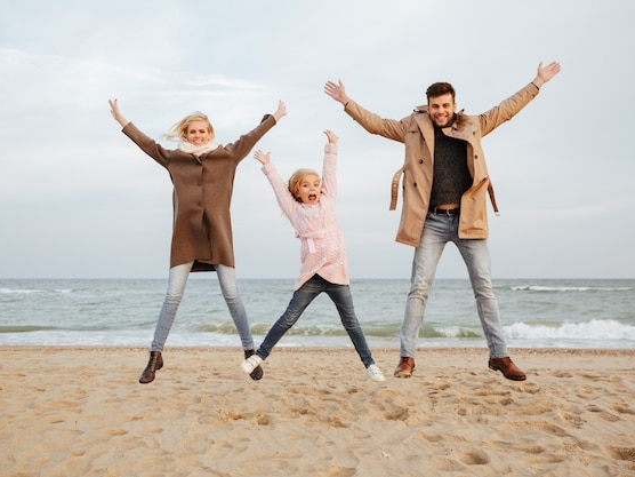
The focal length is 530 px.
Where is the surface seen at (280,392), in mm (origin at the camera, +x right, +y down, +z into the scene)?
(-314, 1303, 4442)

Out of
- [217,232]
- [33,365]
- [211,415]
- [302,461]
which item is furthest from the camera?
[33,365]

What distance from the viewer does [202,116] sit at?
15.3 feet

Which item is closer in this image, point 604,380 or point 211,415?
point 211,415

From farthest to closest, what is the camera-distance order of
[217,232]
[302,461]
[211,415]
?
[217,232] → [211,415] → [302,461]

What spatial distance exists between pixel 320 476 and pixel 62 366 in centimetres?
509

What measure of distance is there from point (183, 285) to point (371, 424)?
2.00 m

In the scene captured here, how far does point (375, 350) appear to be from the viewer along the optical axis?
10.4 m

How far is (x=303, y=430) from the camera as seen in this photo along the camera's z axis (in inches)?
134

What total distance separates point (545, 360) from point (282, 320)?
5939 mm

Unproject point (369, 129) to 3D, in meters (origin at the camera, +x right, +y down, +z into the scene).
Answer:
(0.47, -0.98, 4.72)

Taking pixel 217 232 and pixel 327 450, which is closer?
pixel 327 450

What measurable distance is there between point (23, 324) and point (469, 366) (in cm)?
1417

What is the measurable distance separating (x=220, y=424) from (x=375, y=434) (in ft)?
3.42

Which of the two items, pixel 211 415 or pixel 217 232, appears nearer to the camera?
pixel 211 415

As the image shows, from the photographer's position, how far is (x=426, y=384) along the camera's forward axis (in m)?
4.51

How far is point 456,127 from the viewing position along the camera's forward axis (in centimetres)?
445

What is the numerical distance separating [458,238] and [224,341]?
933 centimetres

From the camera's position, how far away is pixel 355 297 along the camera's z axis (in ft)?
99.3

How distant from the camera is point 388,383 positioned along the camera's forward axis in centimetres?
451

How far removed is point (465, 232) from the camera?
14.2 feet

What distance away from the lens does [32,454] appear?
303 centimetres

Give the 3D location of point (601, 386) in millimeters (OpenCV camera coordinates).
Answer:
(2434, 1263, 4499)
